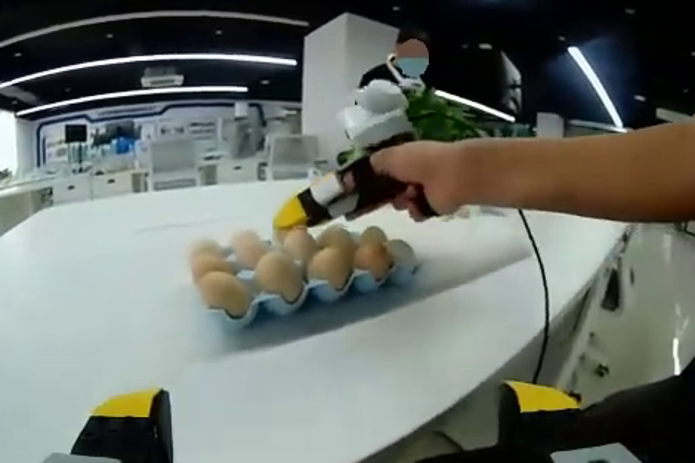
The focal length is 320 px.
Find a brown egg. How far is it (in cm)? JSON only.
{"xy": [330, 265], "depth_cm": 28.9}
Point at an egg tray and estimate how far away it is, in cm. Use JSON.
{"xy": [317, 292], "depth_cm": 29.3}
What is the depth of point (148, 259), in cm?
41.7
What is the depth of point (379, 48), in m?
3.239
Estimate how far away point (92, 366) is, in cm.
19.2
